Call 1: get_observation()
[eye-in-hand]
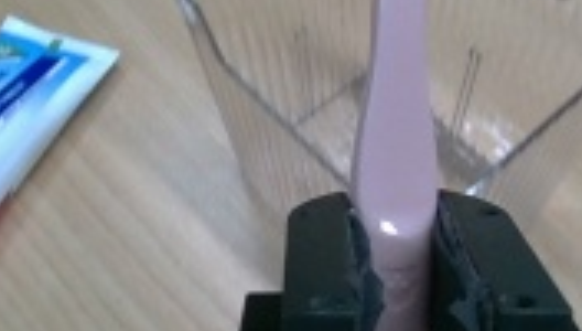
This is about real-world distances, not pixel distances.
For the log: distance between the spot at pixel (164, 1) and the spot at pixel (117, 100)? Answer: 2.3in
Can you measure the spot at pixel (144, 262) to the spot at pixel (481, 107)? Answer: 5.6in
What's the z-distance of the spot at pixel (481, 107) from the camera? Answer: 10.8in
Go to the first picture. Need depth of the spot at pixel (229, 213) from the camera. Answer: 11.3in
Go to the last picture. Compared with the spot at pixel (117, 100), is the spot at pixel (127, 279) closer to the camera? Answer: Yes
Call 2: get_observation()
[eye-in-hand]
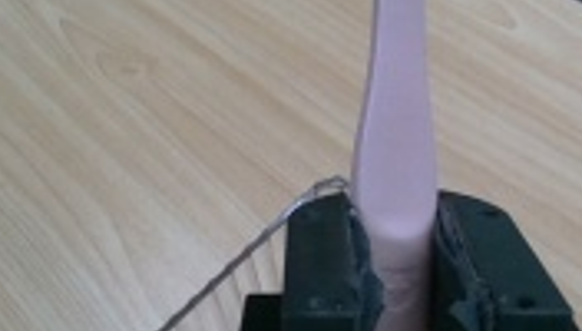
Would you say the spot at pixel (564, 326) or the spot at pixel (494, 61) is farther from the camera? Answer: The spot at pixel (494, 61)
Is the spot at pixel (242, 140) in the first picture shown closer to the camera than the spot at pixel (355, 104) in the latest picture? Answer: Yes
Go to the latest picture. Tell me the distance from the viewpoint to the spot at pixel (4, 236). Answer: 12.7in
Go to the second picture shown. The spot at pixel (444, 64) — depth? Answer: 14.5in
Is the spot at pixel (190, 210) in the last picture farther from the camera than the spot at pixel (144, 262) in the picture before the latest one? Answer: Yes
